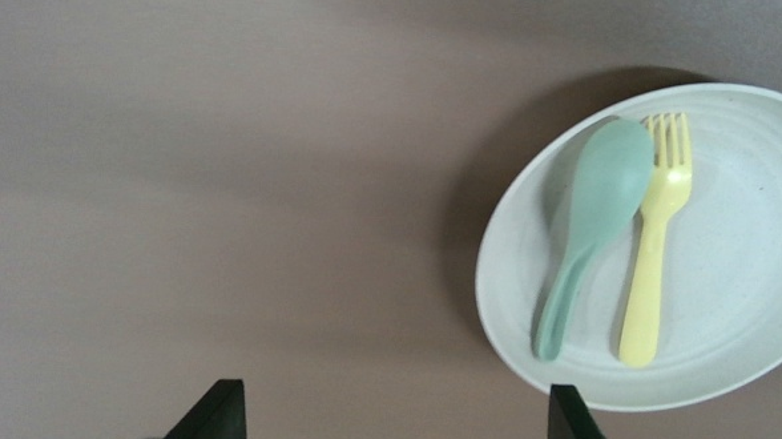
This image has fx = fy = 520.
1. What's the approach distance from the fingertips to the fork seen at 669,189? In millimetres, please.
96 mm
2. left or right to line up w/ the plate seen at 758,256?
right
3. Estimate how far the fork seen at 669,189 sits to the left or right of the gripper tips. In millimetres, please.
right 129 mm
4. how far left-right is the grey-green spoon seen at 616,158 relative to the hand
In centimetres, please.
right 9.7 cm
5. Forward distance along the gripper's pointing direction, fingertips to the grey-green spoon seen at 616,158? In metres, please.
0.082 m
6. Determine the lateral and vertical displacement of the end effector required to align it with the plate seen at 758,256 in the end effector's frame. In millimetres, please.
right 196 mm, up 30 mm
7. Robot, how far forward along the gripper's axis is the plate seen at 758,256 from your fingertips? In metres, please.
0.129 m
